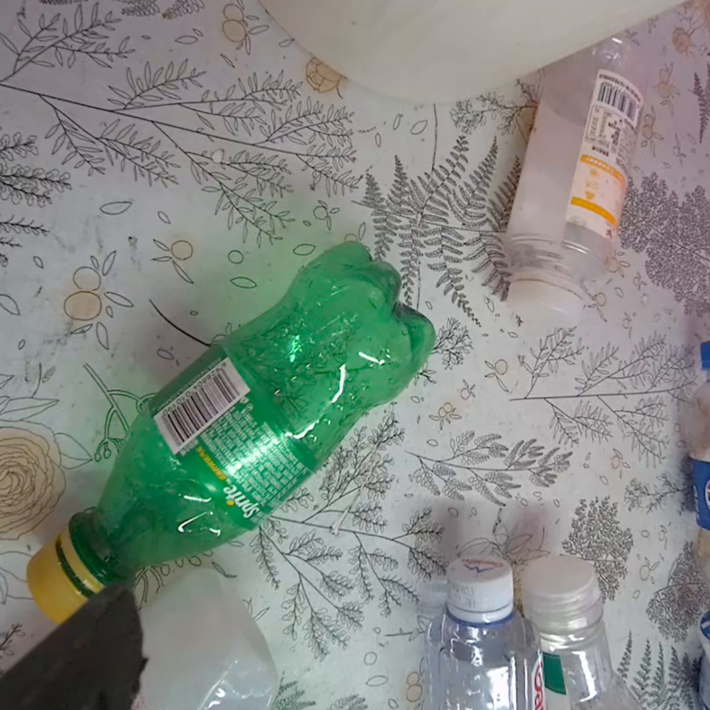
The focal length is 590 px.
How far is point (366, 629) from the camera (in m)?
0.286
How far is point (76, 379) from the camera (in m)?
0.231
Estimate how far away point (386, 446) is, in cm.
29.7
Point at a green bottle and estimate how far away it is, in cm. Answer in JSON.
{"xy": [242, 425], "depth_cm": 20.3}
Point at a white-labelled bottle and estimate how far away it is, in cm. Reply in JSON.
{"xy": [581, 152], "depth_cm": 30.7}
